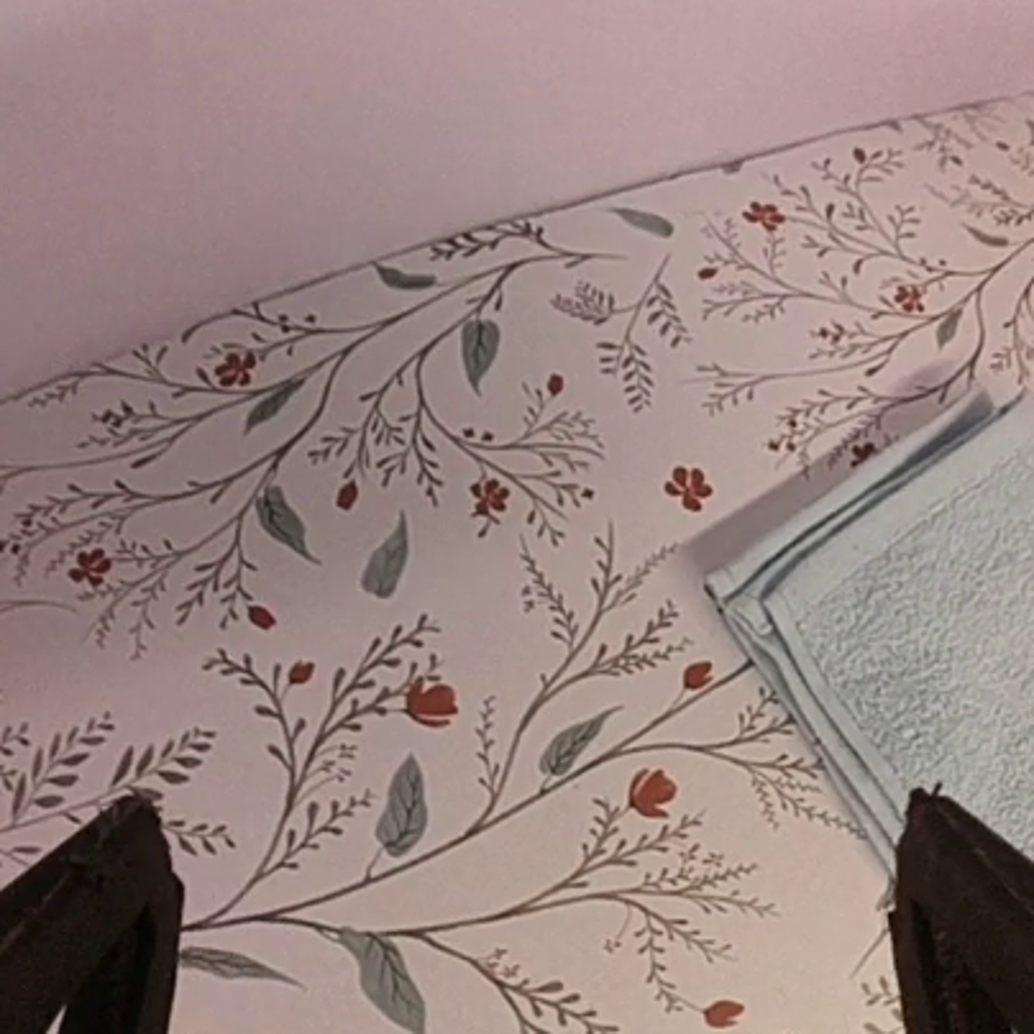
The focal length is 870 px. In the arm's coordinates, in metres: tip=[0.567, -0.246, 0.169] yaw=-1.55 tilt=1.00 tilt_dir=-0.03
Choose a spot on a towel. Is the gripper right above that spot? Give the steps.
Towel: at (958, 620)
Spot straight below the gripper: (495, 884)
Gap right in the image ≈ 0.160 m
Gap up in the image ≈ 0.080 m
Image right, in the arm's axes = (cos(yaw), sin(yaw)) = (cos(-1.55), sin(-1.55)) = (0.021, -1.000)
Image up, in the arm's axes = (-sin(yaw), cos(yaw)) = (1.000, 0.021)
Move = gap right * image right + gap up * image up = 0.160 * (0.021, -1.000) + 0.080 * (1.000, 0.021) = (0.083, -0.158) m
New position = tip + move = (0.567, -0.246) + (0.083, -0.158) = (0.650, -0.404) m
Length of the move = sqrt(0.083^2 + (-0.158)^2) = 0.178 m
Lined up (within 0.02 m)? 0.178 >= 0.02, so no
